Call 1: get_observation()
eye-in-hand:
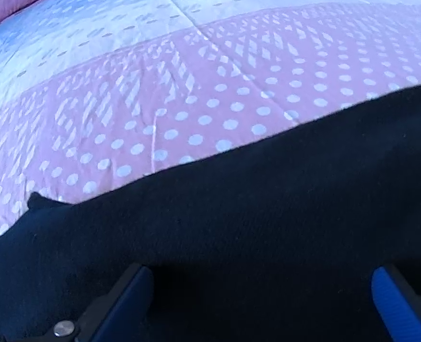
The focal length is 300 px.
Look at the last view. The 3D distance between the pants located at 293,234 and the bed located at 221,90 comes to 14 centimetres.
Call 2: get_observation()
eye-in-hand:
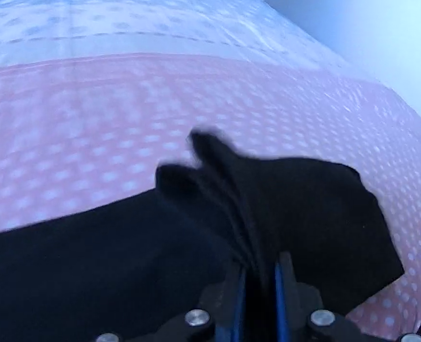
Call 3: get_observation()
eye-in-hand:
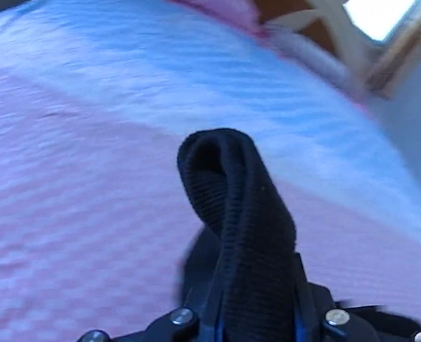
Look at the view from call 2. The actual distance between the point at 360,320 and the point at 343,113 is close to 36 centimetres.
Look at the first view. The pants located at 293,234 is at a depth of 11 centimetres.
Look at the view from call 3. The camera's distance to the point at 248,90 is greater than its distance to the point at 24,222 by 48 centimetres.
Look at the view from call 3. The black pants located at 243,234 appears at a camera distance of 11 centimetres.
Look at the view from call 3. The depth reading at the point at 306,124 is 72 centimetres.
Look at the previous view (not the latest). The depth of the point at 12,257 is 15 centimetres.
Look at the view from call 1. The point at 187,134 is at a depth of 19 centimetres.
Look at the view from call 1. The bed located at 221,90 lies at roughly 22 centimetres from the camera.
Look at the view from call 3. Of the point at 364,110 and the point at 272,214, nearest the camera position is the point at 272,214.
